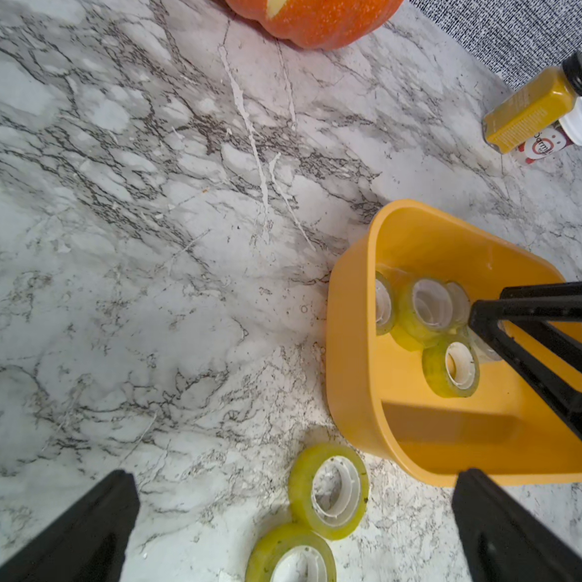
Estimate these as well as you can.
the pumpkin located at (x=317, y=18) along-axis distance ahead of gripper (centimeters): 23.3
forward gap from fingertips along the gripper's pointing direction to the roll located at (x=334, y=523) (centimeters): 5.3
the pumpkin located at (x=317, y=18) lateral position vs fingertips (centimeters; positive means right): +2.0
finger alignment to the roll located at (x=334, y=523) (centimeters; count right and up as positive): (+2.6, -10.7)
the pumpkin located at (x=317, y=18) offset above or below gripper aim (wrist camera) (centimeters; use signs: + is up): +14.5
